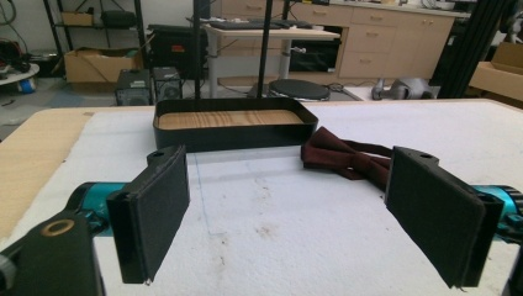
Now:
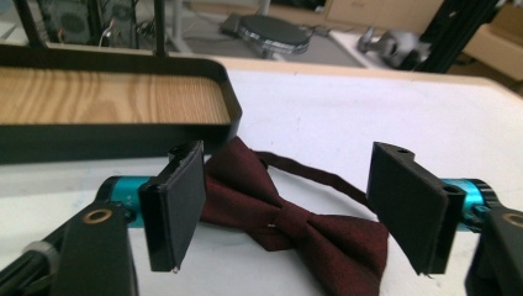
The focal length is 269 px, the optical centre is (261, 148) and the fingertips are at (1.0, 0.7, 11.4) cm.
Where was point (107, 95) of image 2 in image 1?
[237, 120]
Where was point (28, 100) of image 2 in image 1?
[201, 124]
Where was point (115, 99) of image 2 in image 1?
[241, 121]
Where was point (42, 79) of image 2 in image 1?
[201, 116]
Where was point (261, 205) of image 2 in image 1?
[344, 154]
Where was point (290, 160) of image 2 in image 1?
[350, 142]
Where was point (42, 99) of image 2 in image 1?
[207, 123]
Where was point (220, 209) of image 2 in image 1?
[322, 157]
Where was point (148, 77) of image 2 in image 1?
[253, 111]
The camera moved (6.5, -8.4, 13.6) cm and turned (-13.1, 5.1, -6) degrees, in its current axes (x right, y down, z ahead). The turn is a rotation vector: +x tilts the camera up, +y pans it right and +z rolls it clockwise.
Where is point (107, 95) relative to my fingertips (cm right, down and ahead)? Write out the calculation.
Same point in image 1: (237, 120)
Lens distortion: small
Corrected for the turn = (237, 120) rotated by (13.1, -5.1, 6) degrees = (217, 51)
Parallax in x = 217 - 107 = 110 px
Pixels from centre = 217 - 261 = -44 px
Depth = (focal length × move right - pixels from centre × move ahead) / parallax = (269 × 6.5 - (-44) × 13.6) / 110 = (1748.5 - (-598.4)) / 110 = 2346.9 / 110 = 21.3 cm
Right of the camera = (x - centre x) × depth / focal length = (107 - 261) × 21.3 / 269 = -12.2 cm
Down from the camera = (y - centre y) × depth / focal length = (95 - 148) × 21.3 / 269 = -4.2 cm
Offset = (right, down, depth) - fingertips = (-12.2, -4.2, 21.3) - (1.0, 0.7, 11.4) = (-13.2, -4.9, 9.9) cm
Between the fingers? no
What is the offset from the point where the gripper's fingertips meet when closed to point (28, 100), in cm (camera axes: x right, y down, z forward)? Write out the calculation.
Same point in image 1: (201, 124)
Lens distortion: small
Corrected for the turn = (201, 124) rotated by (13.1, -5.1, 6) degrees = (178, 50)
Parallax in x = 178 - 28 = 150 px
Pixels from centre = 178 - 261 = -83 px
Depth = (focal length × move right - pixels from centre × move ahead) / parallax = (269 × 6.5 - (-83) × 13.6) / 150 = (1748.5 - (-1128.8)) / 150 = 2877.3 / 150 = 19.2 cm
Right of the camera ≈ -16.8 cm
Down from the camera ≈ -3.4 cm
Offset = (right, down, depth) - fingertips = (-16.8, -3.4, 19.2) - (1.0, 0.7, 11.4) = (-17.8, -4.1, 7.8) cm
Between the fingers? no
